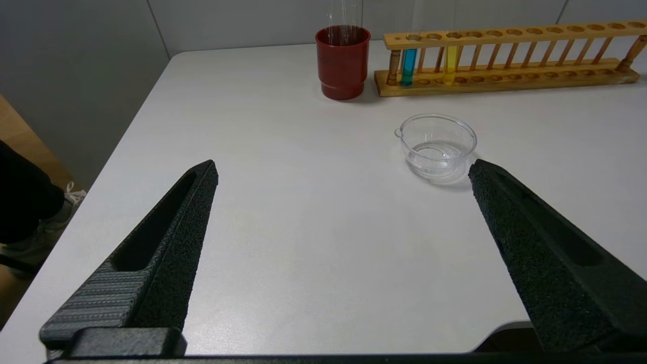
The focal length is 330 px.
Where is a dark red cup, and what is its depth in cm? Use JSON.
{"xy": [342, 59], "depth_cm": 46.6}
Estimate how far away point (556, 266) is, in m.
0.08
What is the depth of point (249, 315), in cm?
28.2
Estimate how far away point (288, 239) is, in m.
0.34
